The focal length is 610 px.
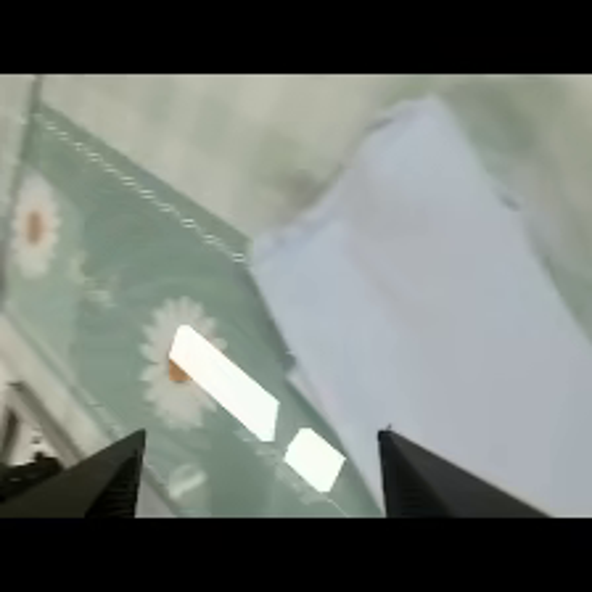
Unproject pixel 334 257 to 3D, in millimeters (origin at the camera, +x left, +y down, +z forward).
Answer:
(-51, -47, 400)

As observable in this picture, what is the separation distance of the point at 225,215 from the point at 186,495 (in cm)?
26.2

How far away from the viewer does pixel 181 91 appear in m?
0.488

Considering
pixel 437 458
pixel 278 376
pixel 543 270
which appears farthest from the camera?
pixel 278 376

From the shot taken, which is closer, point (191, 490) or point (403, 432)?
point (403, 432)

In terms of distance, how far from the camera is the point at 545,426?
0.321 meters

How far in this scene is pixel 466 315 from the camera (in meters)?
0.343

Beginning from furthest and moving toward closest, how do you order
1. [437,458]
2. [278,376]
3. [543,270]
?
[278,376], [543,270], [437,458]

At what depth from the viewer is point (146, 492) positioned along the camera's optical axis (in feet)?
1.950

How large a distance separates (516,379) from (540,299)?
0.045m

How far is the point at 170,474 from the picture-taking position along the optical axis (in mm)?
572

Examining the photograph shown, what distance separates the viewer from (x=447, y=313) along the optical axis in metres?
0.351

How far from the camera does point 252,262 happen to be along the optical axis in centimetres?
45.1

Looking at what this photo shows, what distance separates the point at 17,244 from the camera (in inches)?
28.57

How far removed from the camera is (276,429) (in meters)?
0.470

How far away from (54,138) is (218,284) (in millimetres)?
291

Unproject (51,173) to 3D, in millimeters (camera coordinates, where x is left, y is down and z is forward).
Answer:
(223, -169, 659)

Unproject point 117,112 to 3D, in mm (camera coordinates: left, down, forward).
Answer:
(128, -199, 557)

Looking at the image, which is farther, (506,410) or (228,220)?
(228,220)

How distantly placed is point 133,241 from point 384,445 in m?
0.427

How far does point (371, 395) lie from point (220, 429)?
0.169m

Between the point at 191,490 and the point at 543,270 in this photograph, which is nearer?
the point at 543,270

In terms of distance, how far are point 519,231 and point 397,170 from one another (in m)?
0.081
